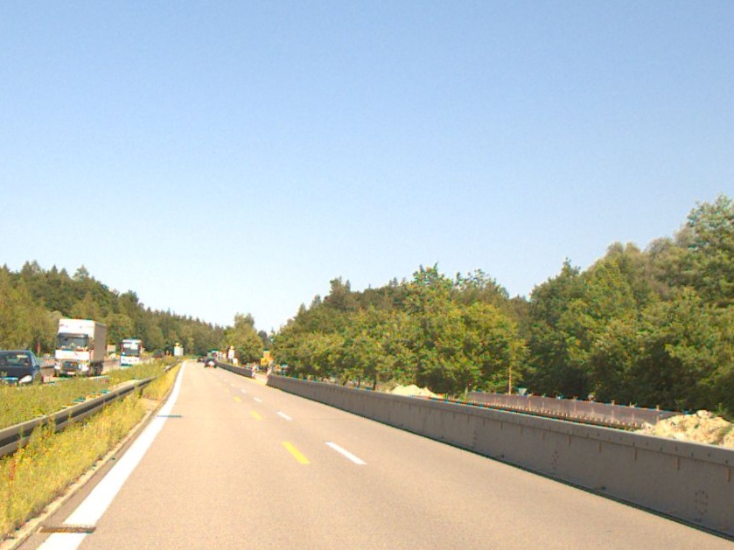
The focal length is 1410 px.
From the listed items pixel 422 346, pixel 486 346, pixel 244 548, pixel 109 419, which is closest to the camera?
pixel 244 548

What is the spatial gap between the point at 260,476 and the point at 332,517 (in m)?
5.16

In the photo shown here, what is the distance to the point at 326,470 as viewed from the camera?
20.2 metres

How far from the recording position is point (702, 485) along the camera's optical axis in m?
14.6

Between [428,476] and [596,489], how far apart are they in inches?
102

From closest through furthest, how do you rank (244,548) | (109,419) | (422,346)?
1. (244,548)
2. (109,419)
3. (422,346)

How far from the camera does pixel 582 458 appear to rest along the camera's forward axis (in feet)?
62.7

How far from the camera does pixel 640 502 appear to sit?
16.2 meters

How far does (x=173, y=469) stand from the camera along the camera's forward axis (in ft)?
66.9

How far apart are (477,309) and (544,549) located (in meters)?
57.2

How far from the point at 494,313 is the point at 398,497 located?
52.8 meters

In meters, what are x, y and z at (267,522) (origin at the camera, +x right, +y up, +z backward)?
(-0.98, -2.32, -13.74)

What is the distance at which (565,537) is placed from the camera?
507 inches

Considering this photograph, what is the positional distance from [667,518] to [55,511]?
6.21 metres

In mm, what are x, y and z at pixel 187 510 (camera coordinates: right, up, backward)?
(-1903, -2383, -14803)

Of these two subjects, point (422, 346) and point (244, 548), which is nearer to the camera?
point (244, 548)

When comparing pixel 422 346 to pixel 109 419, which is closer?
pixel 109 419

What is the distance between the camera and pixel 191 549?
11672 mm

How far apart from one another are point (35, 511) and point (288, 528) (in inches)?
94.9

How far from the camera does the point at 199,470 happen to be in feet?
65.3

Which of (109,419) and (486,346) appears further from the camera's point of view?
(486,346)

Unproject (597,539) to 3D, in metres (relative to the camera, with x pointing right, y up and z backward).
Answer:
(2.05, -2.26, -12.72)

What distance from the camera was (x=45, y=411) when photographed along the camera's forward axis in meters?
20.3
